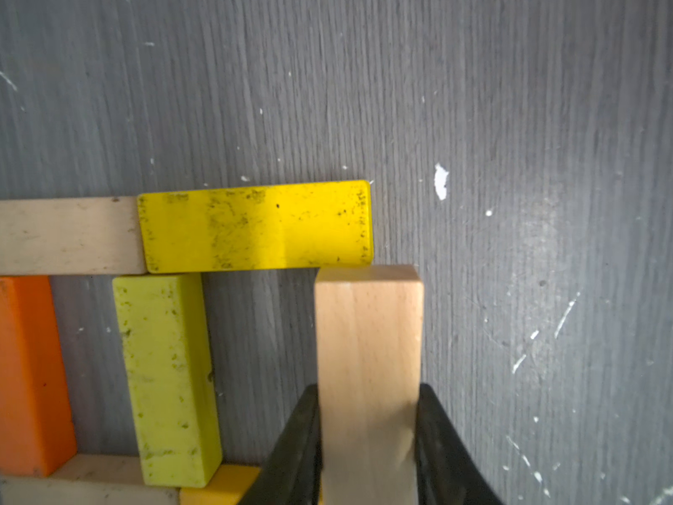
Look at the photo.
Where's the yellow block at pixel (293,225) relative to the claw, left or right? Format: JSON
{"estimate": "left"}
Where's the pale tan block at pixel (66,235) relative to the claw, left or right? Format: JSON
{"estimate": "left"}
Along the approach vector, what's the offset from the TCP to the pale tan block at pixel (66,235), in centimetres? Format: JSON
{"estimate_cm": 4.0}
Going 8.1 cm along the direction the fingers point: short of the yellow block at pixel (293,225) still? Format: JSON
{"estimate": false}
